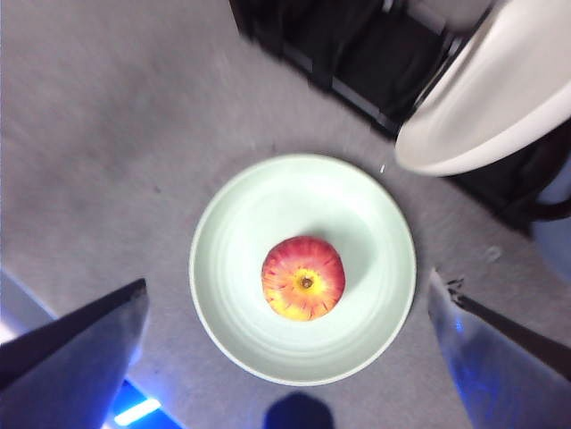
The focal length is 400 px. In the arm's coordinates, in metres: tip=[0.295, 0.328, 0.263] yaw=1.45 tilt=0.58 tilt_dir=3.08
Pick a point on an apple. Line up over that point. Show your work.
Apple: at (302, 268)
Going straight down, the gripper lands at: (297, 294)
Gap right in the picture ≈ 0.004 m
Gap up in the picture ≈ 0.020 m
Picture right, in the arm's axes = (cos(yaw), sin(yaw)) = (cos(1.45), sin(1.45)) = (0.121, 0.993)
Picture up, in the arm's axes = (-sin(yaw), cos(yaw)) = (-0.993, 0.121)
Move = gap right · picture right + gap up · picture up = 0.004 · (0.121, 0.993) + 0.020 · (-0.993, 0.121) = (-0.019, 0.006) m
New position = tip + move = (0.295, 0.328) + (-0.019, 0.006) = (0.276, 0.334) m
Distance to move = √((-0.019)² + 0.006²) = 0.01992 m
Lined up before the move (within 0.02 m)? 0.01992 < 0.02, so yes
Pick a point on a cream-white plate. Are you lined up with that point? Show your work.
Cream-white plate: at (290, 196)
Going straight down, the gripper lands at: (297, 294)
Gap right in the picture ≈ -0.008 m
Gap up in the picture ≈ 0.092 m
Picture right, in the arm's axes = (cos(yaw), sin(yaw)) = (cos(1.45), sin(1.45)) = (0.121, 0.993)
Picture up, in the arm's axes = (-sin(yaw), cos(yaw)) = (-0.993, 0.121)
Move = gap right · picture right + gap up · picture up = -0.008 · (0.121, 0.993) + 0.092 · (-0.993, 0.121) = (-0.092, 0.003) m
New position = tip + move = (0.295, 0.328) + (-0.092, 0.003) = (0.203, 0.331) m
Distance to move = √((-0.092)² + 0.003²) = 0.092 m
Lined up (within 0.02 m)? 0.092 ≥ 0.02, so no
